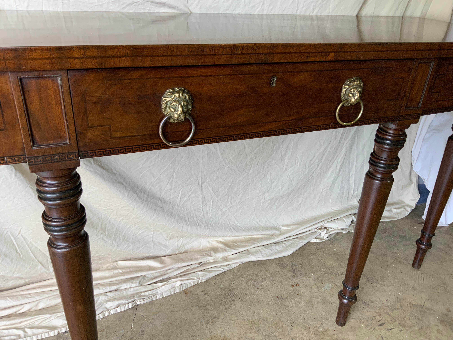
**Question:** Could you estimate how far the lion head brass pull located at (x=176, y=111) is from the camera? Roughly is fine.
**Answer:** About 104 cm.

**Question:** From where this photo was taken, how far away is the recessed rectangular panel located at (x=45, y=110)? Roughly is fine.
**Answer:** About 95 cm.

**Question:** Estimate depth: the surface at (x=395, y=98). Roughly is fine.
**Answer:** About 130 cm.

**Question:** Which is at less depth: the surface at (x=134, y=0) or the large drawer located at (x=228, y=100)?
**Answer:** The large drawer located at (x=228, y=100).

